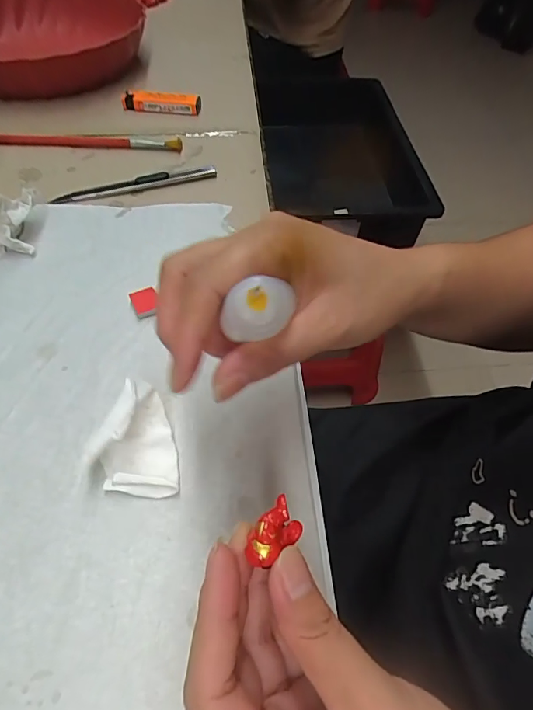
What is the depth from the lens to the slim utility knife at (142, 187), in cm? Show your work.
Opposite edges: (50, 200), (216, 170)
Real size parallel to the image plane ≈ 14.5 cm
Apparent size = √((216 - 50)² + (200 - 170)²) = 169 px
Focal length ≈ 440 px
Distance = focal length · real size / apparent size = 440 · 14.5 / 169 = 37.8 cm
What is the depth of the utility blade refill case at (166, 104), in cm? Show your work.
Opposite edges: (121, 99), (201, 104)
Real size parallel to the image plane ≈ 8.4 cm
Apparent size = √((201 - 121)² + (104 - 99)²) = 80 px
Distance = focal length · real size / apparent size = 440 · 8.4 / 80 = 46.2 cm
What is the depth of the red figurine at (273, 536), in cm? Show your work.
Opposite edges: (283, 494), (253, 567)
Real size parallel to the image plane ≈ 2.7 cm
Apparent size = √((283 - 253)² + (567 - 494)²) = 79 px
Distance = focal length · real size / apparent size = 440 · 2.7 / 79 = 15.0 cm
